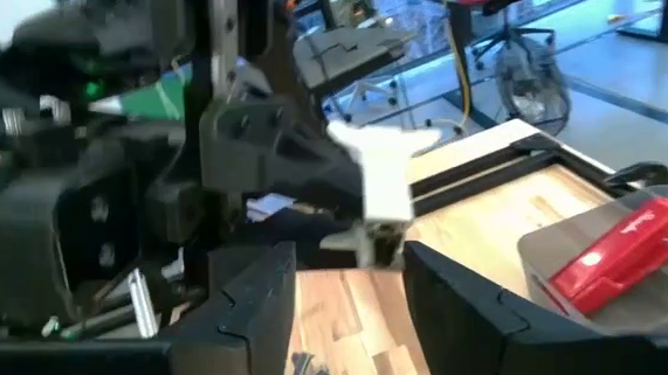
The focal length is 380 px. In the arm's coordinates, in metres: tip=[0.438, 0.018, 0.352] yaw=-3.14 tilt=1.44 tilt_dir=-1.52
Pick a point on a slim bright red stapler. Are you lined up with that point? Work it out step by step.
Slim bright red stapler: at (642, 242)
Going straight down, the gripper lands: below the picture
Error right in the picture ≈ 0.245 m
Error up in the picture ≈ 0.230 m
Picture right, in the arm's axes = (cos(yaw), sin(yaw)) = (cos(-3.14), sin(-3.14)) = (-1.000, -0.002)
Picture up, in the arm's axes = (-sin(yaw), cos(yaw)) = (0.002, -1.000)
Move = error right × picture right + error up × picture up = 0.245 × (-1.000, -0.002) + 0.230 × (0.002, -1.000) = (-0.245, -0.230) m
Target = tip + move = (0.438, 0.018) + (-0.245, -0.230) = (0.193, -0.212) m
Distance to move = √((-0.245)² + (-0.230)²) = 0.336 m
Lined up (within 0.02 m)? 0.336 ≥ 0.02, so no
